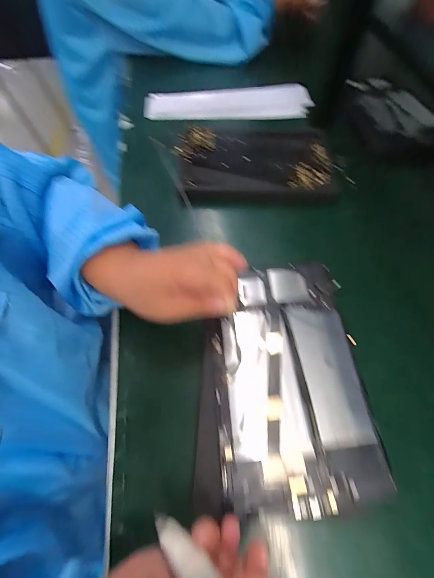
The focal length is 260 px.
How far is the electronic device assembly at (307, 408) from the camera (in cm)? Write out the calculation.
Edge pixels: (297, 265), (298, 521)
Actual size ≈ 26.6 cm
Apparent size = √((298 − 297)² + (521 − 265)²) = 256 px
Distance = focal length × actual size ÷ apparent size = 260 × 26.6 ÷ 256 = 27.0 cm
